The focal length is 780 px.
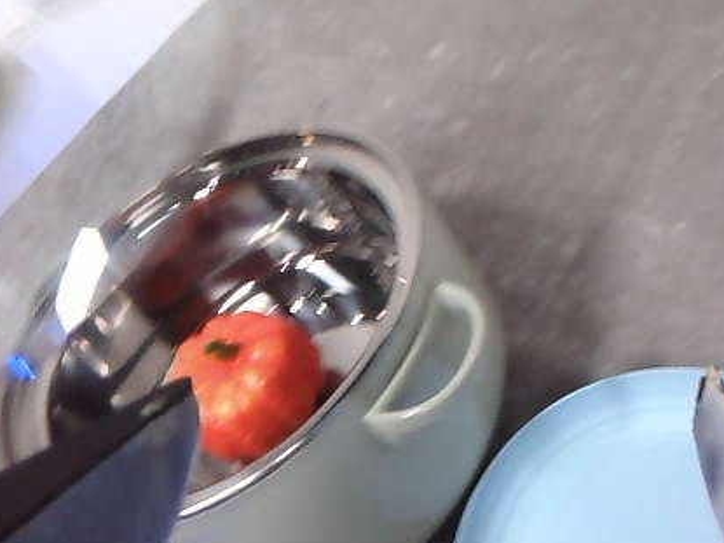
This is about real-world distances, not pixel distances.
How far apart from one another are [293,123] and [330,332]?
0.907ft

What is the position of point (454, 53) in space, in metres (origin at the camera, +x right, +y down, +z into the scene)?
(0.079, -0.188, 0.669)

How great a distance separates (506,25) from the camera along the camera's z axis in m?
0.660

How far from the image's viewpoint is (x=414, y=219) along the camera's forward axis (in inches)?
14.18

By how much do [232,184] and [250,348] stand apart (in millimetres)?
105

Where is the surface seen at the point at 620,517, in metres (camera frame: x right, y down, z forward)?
(0.122, 0.117, 0.367)

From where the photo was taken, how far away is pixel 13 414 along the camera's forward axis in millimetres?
433

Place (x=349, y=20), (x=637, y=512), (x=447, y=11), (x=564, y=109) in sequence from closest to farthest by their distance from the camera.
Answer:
(x=637, y=512), (x=564, y=109), (x=447, y=11), (x=349, y=20)

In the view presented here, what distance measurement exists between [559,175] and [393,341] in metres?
0.247

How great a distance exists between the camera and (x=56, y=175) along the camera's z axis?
859mm

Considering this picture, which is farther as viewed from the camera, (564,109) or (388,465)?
(564,109)

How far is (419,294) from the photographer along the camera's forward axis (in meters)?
0.342

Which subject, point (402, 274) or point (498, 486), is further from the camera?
point (498, 486)

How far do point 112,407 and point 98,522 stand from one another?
38.7cm

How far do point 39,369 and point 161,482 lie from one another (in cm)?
36.7

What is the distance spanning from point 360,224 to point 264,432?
0.127m

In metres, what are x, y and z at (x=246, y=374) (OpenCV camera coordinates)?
(-0.056, 0.050, 0.396)

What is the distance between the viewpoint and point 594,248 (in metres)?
0.472

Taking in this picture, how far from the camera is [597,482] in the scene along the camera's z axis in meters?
0.382

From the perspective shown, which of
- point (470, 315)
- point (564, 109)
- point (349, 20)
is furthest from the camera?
point (349, 20)

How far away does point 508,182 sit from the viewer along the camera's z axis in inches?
21.35

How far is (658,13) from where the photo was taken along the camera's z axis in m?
0.579

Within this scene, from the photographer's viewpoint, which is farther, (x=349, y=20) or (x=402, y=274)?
(x=349, y=20)
